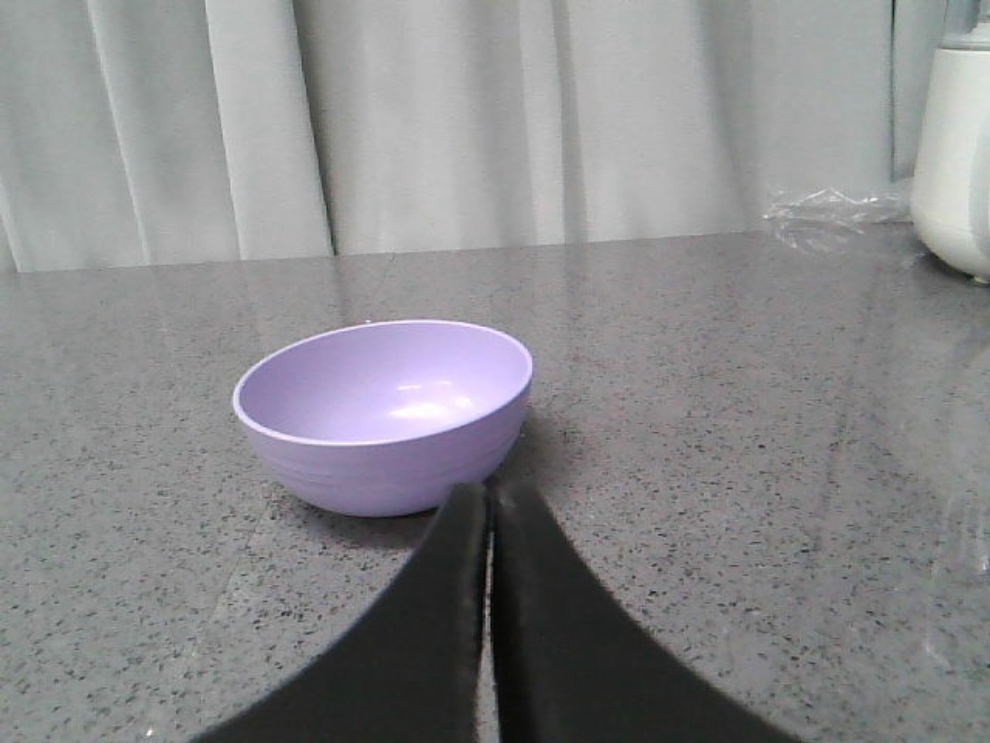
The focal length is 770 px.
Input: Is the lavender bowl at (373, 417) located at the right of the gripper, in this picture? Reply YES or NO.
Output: NO.
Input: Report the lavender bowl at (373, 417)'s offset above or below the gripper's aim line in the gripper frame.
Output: 10.2 centimetres down.
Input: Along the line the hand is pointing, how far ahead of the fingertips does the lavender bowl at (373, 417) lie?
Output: 25.1 centimetres.
